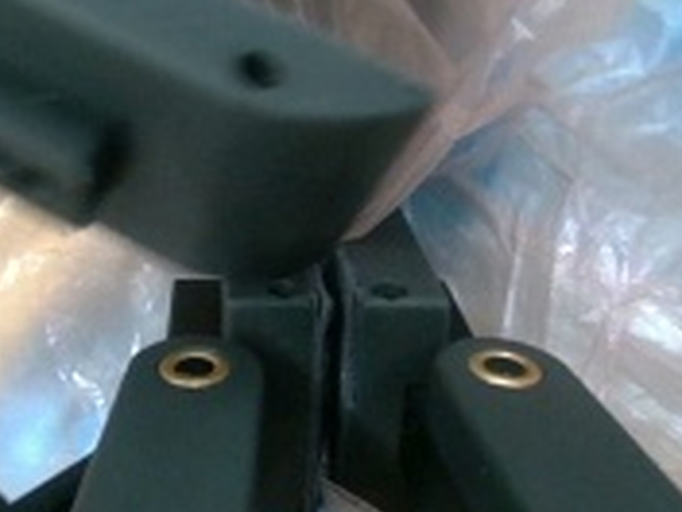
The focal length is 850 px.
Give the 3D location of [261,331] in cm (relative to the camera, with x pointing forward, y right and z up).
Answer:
(8.3, -0.8, -0.7)

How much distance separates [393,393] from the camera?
0.287 ft

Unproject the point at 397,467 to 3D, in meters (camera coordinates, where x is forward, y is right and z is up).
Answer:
(0.090, 0.005, -0.022)

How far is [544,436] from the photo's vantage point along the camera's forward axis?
7.2 centimetres

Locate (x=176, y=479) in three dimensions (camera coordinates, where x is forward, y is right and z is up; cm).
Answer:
(6.3, -1.2, -1.7)

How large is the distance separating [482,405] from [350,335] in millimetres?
16

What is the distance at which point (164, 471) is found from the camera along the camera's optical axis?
0.064 meters

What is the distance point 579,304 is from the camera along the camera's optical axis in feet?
0.526

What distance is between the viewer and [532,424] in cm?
7.3

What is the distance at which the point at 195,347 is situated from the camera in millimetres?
79

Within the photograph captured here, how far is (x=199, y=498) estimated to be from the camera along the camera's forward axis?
0.061 meters

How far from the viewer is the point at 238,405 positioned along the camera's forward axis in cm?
7.2

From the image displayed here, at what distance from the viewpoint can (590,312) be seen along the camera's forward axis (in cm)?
16.0
